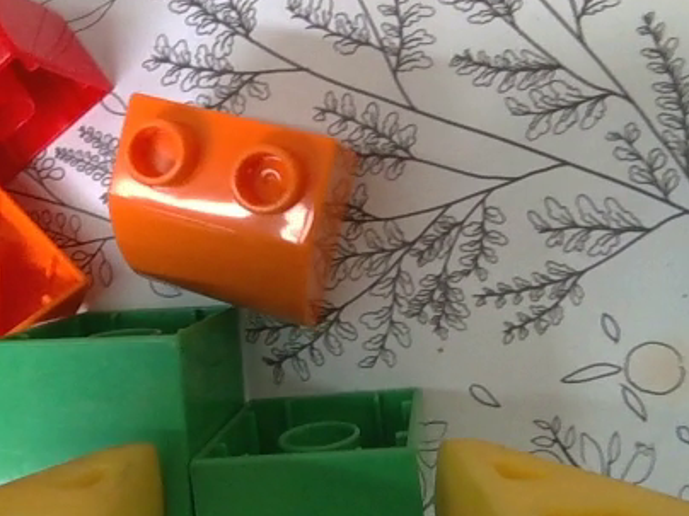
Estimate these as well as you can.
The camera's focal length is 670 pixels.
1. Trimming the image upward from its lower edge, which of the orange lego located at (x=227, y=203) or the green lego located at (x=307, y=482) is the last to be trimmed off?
the orange lego
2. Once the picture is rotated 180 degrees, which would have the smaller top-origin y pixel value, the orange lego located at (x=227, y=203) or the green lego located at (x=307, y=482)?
the green lego
